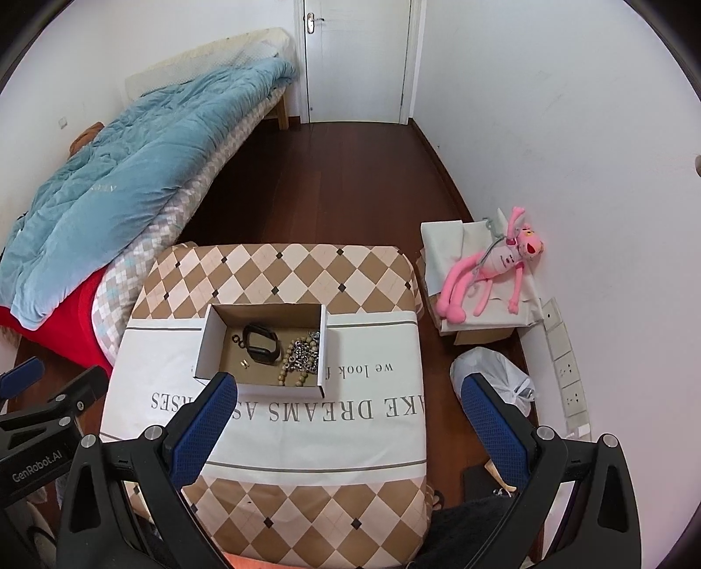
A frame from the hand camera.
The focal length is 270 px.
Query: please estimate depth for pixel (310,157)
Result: ~162.2 cm
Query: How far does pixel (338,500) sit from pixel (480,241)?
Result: ~90.3 cm
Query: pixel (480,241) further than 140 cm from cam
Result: No
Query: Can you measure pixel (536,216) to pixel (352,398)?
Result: ~78.6 cm
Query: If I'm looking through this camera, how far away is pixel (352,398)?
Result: ~37.5 cm
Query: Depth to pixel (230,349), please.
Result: ~41.0 cm
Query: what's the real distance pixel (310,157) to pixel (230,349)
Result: ~158.7 cm
